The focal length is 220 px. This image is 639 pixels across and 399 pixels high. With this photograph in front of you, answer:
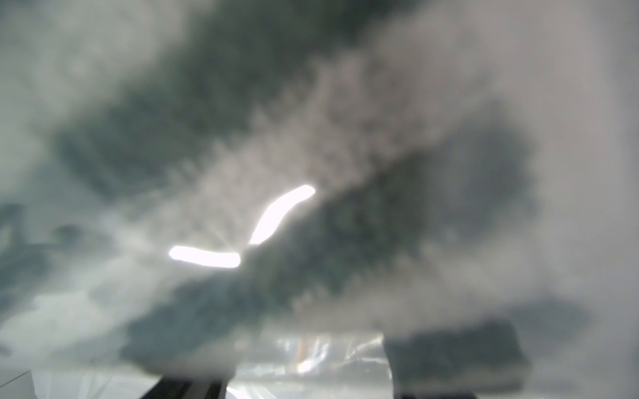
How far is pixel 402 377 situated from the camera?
8.1 cm

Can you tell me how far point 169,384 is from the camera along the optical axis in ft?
0.258

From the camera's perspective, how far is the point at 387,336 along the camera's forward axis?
133mm

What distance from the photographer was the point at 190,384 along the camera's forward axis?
0.061 meters

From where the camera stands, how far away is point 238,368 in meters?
0.160

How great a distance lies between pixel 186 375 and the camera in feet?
0.206

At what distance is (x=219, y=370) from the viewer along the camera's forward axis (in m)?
0.077

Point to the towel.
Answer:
(311, 138)
